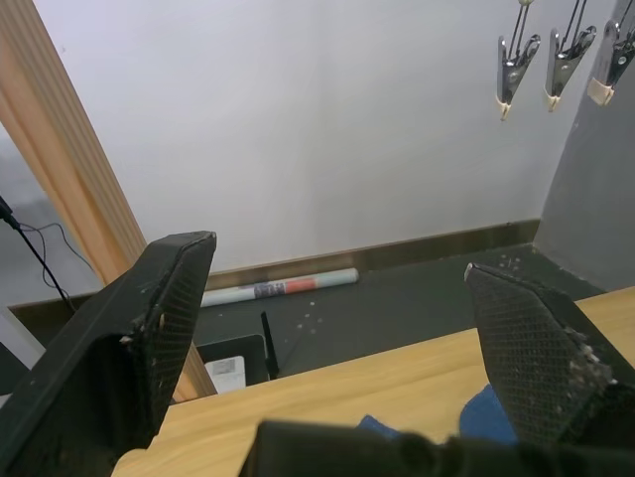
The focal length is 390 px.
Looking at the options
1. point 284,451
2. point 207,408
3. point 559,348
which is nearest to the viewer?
point 284,451

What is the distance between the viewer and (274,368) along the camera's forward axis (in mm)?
969

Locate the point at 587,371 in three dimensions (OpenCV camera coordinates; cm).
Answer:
(4.4, 2.2, 6.2)

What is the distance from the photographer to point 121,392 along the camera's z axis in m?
0.064

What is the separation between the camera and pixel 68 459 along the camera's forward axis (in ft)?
0.186

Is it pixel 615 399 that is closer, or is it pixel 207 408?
pixel 615 399

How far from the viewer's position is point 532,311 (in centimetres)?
7.6

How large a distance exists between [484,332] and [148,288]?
0.077 metres

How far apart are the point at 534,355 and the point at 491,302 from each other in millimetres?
19

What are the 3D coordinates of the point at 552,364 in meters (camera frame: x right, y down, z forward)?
(0.042, 0.023, 0.069)

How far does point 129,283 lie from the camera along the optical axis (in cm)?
6.8

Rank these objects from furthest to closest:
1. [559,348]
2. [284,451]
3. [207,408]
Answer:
[207,408] → [559,348] → [284,451]

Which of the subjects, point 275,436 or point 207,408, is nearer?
point 275,436

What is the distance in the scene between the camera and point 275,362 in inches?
38.84

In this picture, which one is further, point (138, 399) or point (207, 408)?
point (207, 408)

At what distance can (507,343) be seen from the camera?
0.083 metres

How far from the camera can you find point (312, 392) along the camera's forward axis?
304 millimetres

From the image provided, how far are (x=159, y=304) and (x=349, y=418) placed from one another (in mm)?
254

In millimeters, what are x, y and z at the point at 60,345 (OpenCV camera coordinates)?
(-39, 16, 58)

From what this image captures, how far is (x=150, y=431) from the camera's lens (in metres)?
0.067

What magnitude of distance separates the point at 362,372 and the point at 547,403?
254 mm
